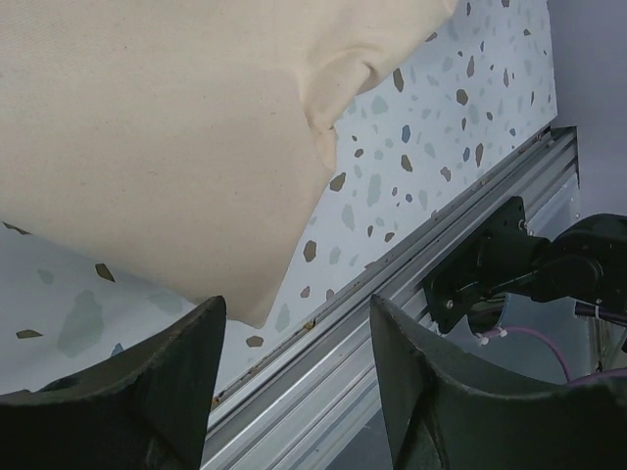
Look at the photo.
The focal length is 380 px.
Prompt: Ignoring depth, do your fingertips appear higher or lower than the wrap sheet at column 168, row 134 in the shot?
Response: Lower.

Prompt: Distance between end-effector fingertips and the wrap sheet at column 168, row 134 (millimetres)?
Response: 83 millimeters.

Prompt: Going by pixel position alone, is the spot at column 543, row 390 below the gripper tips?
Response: Yes.

